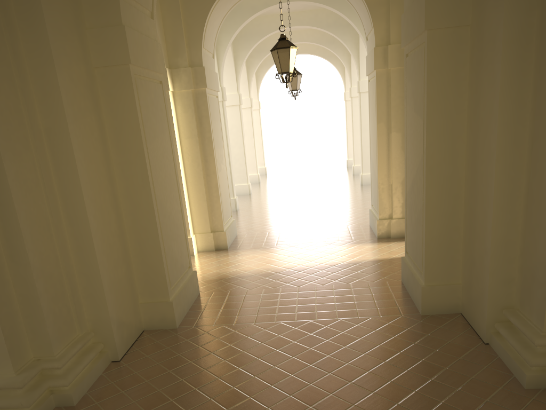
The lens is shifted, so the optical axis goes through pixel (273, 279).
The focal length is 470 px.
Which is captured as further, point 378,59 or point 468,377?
point 378,59

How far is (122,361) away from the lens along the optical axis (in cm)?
601

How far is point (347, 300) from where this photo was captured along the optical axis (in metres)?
7.27

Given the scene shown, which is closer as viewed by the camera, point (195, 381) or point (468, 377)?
point (468, 377)

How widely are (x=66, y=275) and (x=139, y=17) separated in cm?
357

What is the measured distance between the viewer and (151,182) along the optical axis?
249 inches

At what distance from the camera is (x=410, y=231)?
7.12 metres

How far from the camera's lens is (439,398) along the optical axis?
4.60 metres

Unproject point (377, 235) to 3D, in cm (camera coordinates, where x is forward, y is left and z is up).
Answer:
(1073, -241, 102)

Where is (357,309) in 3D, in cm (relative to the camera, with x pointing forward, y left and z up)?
(692, -125, -44)

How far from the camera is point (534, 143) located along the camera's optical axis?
459 centimetres

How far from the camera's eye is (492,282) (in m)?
5.31

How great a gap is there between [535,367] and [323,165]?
85.0 ft

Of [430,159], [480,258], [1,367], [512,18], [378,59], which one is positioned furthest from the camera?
[378,59]

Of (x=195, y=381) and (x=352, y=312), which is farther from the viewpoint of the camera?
(x=352, y=312)

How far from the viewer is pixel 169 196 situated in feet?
23.2

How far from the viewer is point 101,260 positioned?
568 cm

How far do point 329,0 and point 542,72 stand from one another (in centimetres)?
1153

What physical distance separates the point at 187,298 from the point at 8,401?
3202mm

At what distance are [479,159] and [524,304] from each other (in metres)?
1.71

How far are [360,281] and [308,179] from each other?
15733mm

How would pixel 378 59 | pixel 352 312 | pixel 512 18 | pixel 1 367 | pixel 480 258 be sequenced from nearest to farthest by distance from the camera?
pixel 512 18 → pixel 1 367 → pixel 480 258 → pixel 352 312 → pixel 378 59

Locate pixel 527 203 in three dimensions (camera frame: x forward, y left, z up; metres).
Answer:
(4.88, -2.66, 0.80)
